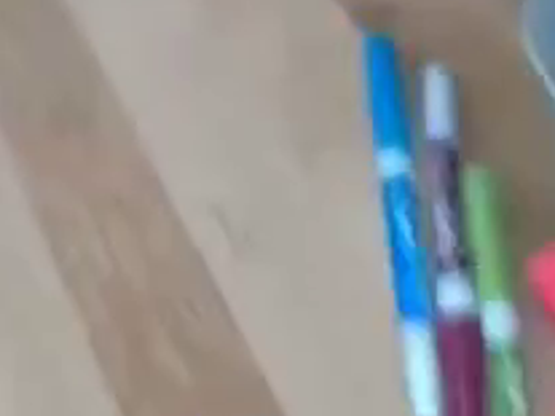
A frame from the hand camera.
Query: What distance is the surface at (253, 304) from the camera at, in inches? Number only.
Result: 11
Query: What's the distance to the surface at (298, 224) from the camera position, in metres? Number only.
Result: 0.28
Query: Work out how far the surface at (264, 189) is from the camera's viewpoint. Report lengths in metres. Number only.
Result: 0.29
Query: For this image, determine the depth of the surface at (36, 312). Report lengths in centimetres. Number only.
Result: 30
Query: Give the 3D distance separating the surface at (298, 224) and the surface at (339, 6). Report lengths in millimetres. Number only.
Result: 89
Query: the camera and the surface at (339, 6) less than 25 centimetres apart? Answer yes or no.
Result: No.
